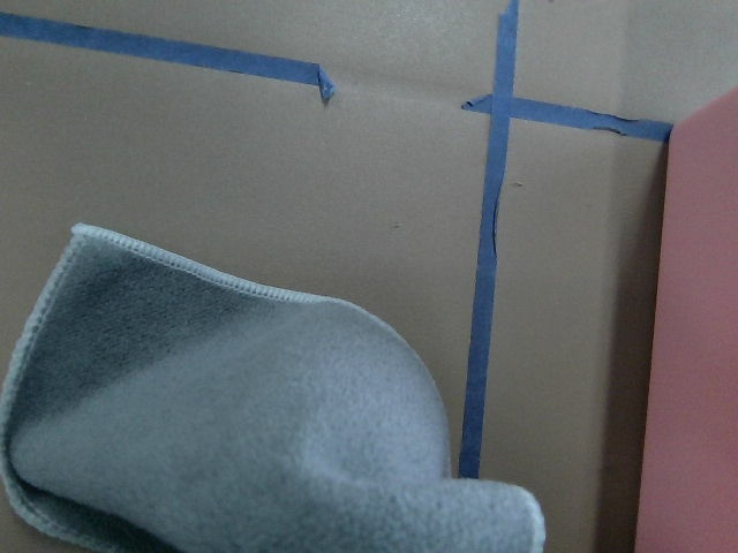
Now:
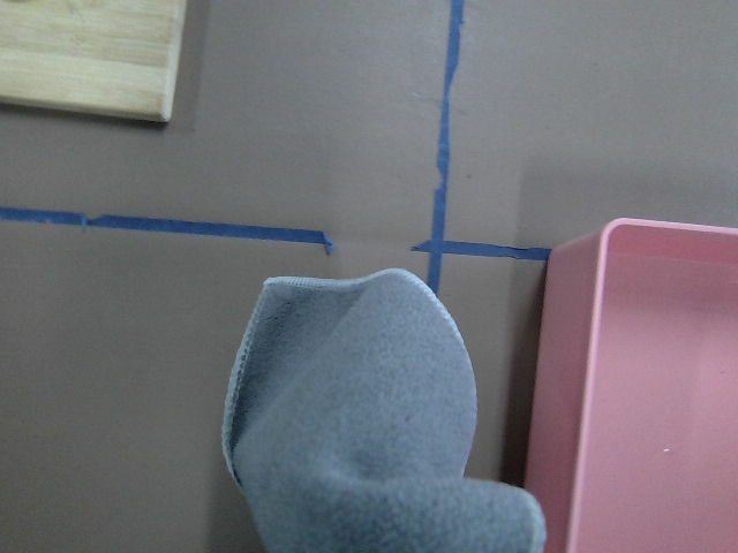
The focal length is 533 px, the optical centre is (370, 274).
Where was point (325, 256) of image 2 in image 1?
[321, 107]
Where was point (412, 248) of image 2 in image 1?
[463, 104]
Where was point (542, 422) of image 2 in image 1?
[686, 387]
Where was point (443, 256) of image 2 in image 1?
[511, 122]
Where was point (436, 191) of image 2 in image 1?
[501, 17]
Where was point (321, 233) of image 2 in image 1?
[315, 67]
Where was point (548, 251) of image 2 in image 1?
[668, 128]
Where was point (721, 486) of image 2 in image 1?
out of view
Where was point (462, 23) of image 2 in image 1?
out of view
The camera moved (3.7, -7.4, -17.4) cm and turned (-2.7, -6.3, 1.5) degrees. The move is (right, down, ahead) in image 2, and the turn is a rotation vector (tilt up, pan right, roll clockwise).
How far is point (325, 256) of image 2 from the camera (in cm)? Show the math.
In image 1: (321, 107)
Lens distortion: small
Without the rotation = (321, 107) rotated by (2.7, 6.3, -1.5) degrees = (375, 80)
Shift in y = 80 - 256 = -176 px
Pixels from centre = 80 - 274 = -194 px
Depth = (focal length × move down - pixels from centre × move ahead) / shift = (533 × (-7.4) - (-194) × (-17.4)) / (-176) = (-3944.2 - 3375.6) / (-176) = -7319.8 / (-176) = 41.6 cm
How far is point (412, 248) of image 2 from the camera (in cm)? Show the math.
In image 1: (463, 104)
Lens distortion: small
Without the rotation = (463, 104) rotated by (2.7, 6.3, -1.5) degrees = (522, 68)
Shift in y = 68 - 248 = -180 px
Pixels from centre = 68 - 274 = -206 px
Depth = (focal length × move down - pixels from centre × move ahead) / shift = (533 × (-7.4) - (-206) × (-17.4)) / (-180) = (-3944.2 - 3584.4) / (-180) = -7528.6 / (-180) = 41.8 cm
